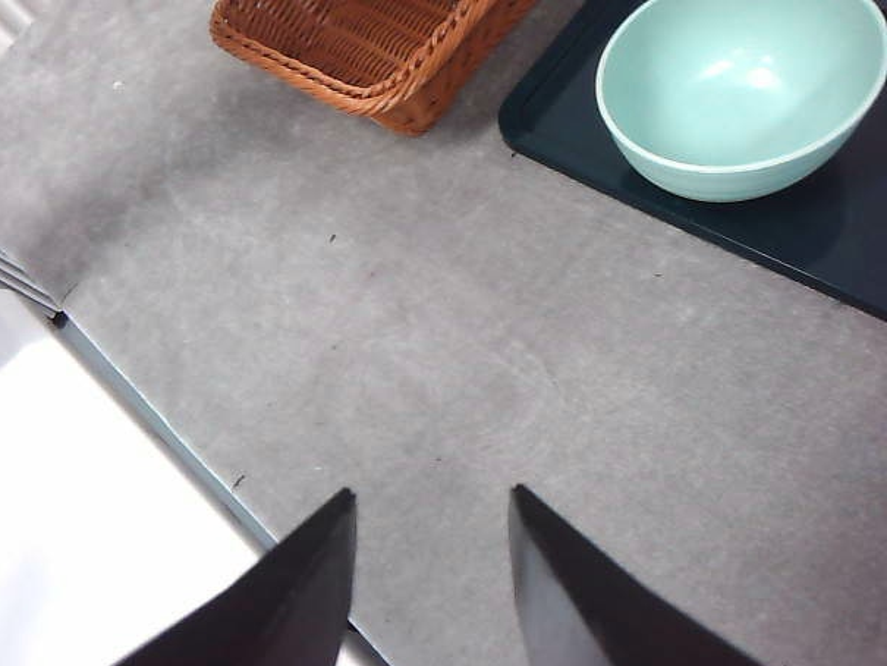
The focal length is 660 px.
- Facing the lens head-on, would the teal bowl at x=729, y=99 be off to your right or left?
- Left.
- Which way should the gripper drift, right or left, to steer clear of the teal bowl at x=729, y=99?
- Left.
